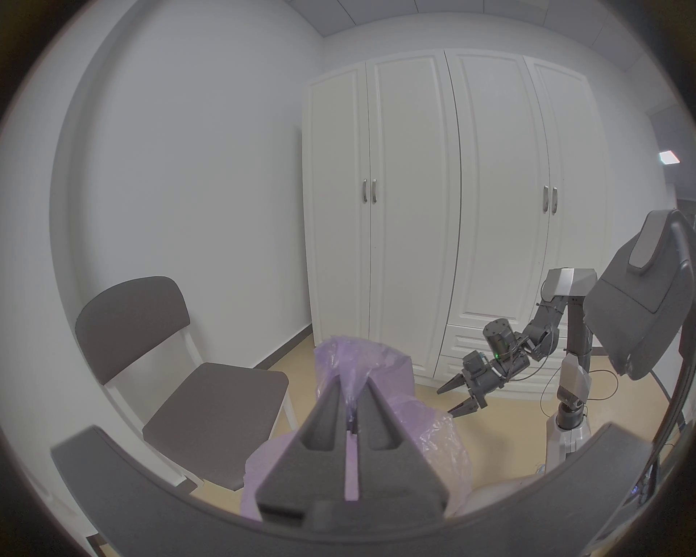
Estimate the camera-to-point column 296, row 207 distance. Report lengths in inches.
Maybe 48.7 inches.
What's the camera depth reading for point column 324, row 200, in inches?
Looks like 37.1 inches.
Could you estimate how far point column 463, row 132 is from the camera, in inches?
That's 22.5 inches.
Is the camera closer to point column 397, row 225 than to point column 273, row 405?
No
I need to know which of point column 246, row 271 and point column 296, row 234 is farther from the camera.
Point column 296, row 234 is farther.
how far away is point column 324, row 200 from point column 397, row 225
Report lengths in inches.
Looks like 15.9 inches.
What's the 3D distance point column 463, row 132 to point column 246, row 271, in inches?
It comes to 48.4 inches.
